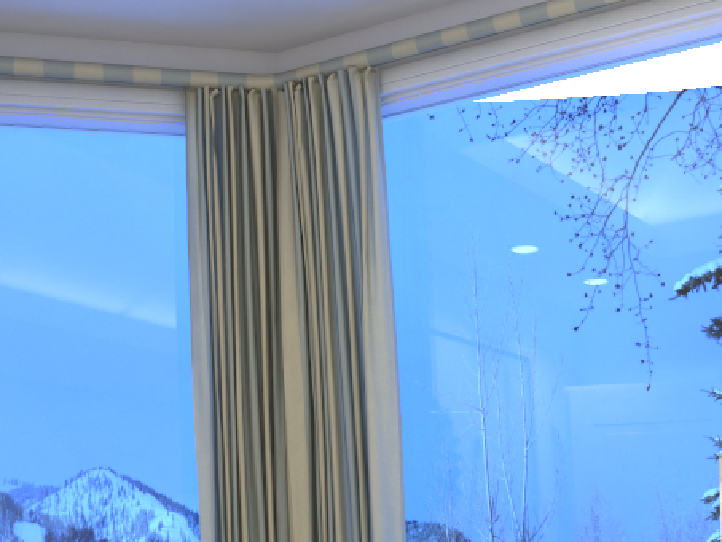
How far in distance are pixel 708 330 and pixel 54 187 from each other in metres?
1.79

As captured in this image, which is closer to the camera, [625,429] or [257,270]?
[625,429]

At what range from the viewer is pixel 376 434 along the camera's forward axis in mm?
3593

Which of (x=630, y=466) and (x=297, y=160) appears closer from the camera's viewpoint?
(x=630, y=466)

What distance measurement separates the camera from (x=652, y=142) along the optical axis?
3.48 metres

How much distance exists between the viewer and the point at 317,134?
12.6 ft

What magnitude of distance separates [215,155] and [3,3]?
65cm

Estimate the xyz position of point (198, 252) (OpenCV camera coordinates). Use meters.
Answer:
(-0.43, -0.05, 3.84)

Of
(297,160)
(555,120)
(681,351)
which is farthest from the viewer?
(297,160)

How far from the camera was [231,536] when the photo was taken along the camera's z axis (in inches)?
145

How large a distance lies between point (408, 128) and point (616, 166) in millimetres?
631

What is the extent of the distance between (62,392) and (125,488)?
11.8 inches

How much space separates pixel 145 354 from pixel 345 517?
71 centimetres

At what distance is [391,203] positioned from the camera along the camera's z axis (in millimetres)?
3864

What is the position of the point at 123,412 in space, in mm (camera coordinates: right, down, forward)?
(-630, 377, 3799)

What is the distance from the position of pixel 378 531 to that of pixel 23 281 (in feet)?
3.81

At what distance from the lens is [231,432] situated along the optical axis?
3.74 meters

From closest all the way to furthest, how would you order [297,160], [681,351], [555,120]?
1. [681,351]
2. [555,120]
3. [297,160]

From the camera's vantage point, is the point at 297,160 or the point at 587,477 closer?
the point at 587,477

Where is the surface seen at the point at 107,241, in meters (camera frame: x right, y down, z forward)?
(-0.68, -0.08, 3.90)

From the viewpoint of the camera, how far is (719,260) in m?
3.33

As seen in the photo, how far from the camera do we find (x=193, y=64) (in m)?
4.00

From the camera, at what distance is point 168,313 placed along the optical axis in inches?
153
